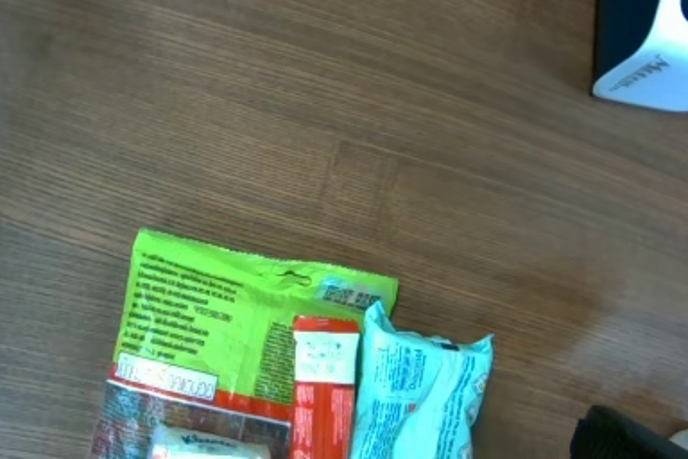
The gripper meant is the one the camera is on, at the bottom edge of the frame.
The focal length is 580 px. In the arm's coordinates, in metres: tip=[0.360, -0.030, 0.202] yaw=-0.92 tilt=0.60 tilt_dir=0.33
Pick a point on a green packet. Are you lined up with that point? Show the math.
Green packet: pixel (215, 298)
Where the gripper would land if lowered vertically: (198, 346)
Error right in the picture ≈ 0.008 m
Error up in the picture ≈ 0.023 m
Picture right, in the arm's axes = (cos(yaw), sin(yaw)) = (cos(-0.92), sin(-0.92)) = (0.606, -0.796)
Picture up, in the arm's axes = (-sin(yaw), cos(yaw)) = (0.796, 0.606)
Move = error right × picture right + error up × picture up = 0.008 × (0.606, -0.796) + 0.023 × (0.796, 0.606) = (0.023, 0.008) m
New position = tip + move = (0.360, -0.030) + (0.023, 0.008) = (0.383, -0.022) m
Distance to move = √(0.023² + 0.008²) = 0.024 m
Lined up (within 0.02 m)? 0.024 ≥ 0.02, so no
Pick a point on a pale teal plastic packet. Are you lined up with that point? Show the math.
Pale teal plastic packet: pixel (421, 373)
Where the gripper would land if lowered vertically: (198, 346)
Error right in the picture ≈ 0.110 m
Error up in the picture ≈ -0.013 m
Picture right, in the arm's axes = (cos(yaw), sin(yaw)) = (cos(-0.92), sin(-0.92)) = (0.606, -0.796)
Picture up, in the arm's axes = (-sin(yaw), cos(yaw)) = (0.796, 0.606)
Move = error right × picture right + error up × picture up = 0.110 × (0.606, -0.796) + (-0.013) × (0.796, 0.606) = (0.056, -0.095) m
New position = tip + move = (0.360, -0.030) + (0.056, -0.095) = (0.416, -0.125) m
Distance to move = √(0.056² + (-0.095)²) = 0.110 m
Lined up (within 0.02 m)? 0.110 ≥ 0.02, so no
